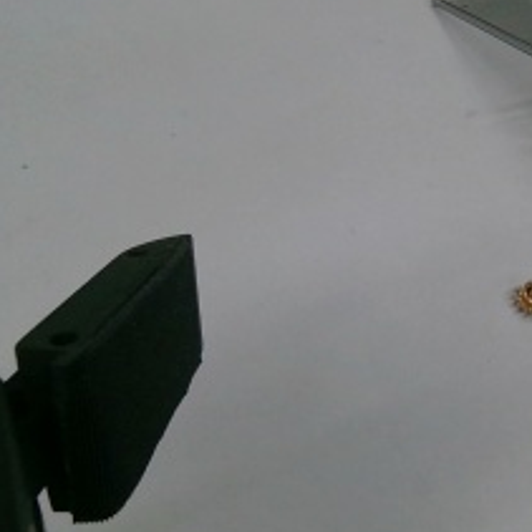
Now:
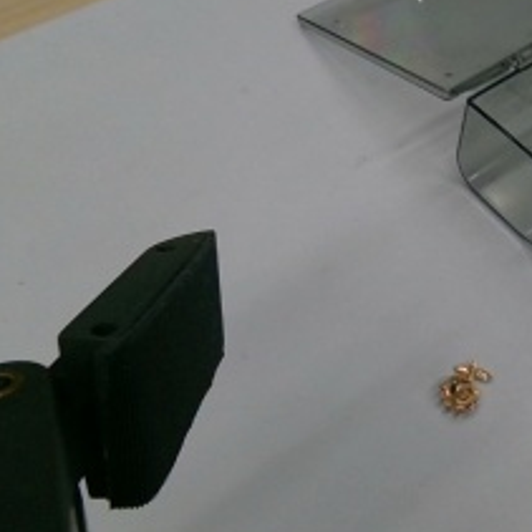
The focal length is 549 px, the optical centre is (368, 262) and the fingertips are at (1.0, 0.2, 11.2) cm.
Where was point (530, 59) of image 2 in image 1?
out of view
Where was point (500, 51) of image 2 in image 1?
out of view
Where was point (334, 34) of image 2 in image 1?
[464, 11]
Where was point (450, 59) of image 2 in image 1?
out of view
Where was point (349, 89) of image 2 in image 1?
[466, 60]
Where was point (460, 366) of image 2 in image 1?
out of view
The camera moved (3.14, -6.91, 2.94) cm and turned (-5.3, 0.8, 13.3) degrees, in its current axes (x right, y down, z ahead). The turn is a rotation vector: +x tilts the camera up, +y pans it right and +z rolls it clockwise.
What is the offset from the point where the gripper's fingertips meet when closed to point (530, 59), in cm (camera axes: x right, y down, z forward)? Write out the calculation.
Match in image 1: out of view, so can't triangulate
Depth by eye ≈ 22.8 cm
Right of the camera = (x - centre x) * depth / focal length = (530 - 368) * 22.8 / 549 = 6.7 cm
Down from the camera = (y - centre y) * depth / focal length = (59 - 262) * 22.8 / 549 = -8.4 cm
From the fingertips = (right, down, depth) - fingertips = (6.7, -8.4, 22.8) - (1.0, 0.2, 11.2) = (5.7, -8.6, 11.6) cm
If I closed now, would that point be between the fingertips? no
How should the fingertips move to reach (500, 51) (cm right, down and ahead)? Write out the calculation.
Match in image 1: out of view, so can't triangulate
Depth by eye ≈ 25.2 cm
Right of the camera = (x - centre x) * depth / focal length = (500 - 368) * 25.2 / 549 = 6.1 cm
Down from the camera = (y - centre y) * depth / focal length = (51 - 262) * 25.2 / 549 = -9.7 cm
From the fingertips = (right, down, depth) - fingertips = (6.1, -9.7, 25.2) - (1.0, 0.2, 11.2) = (5.1, -9.9, 14.0) cm
If I closed now, would that point be between the fingertips? no
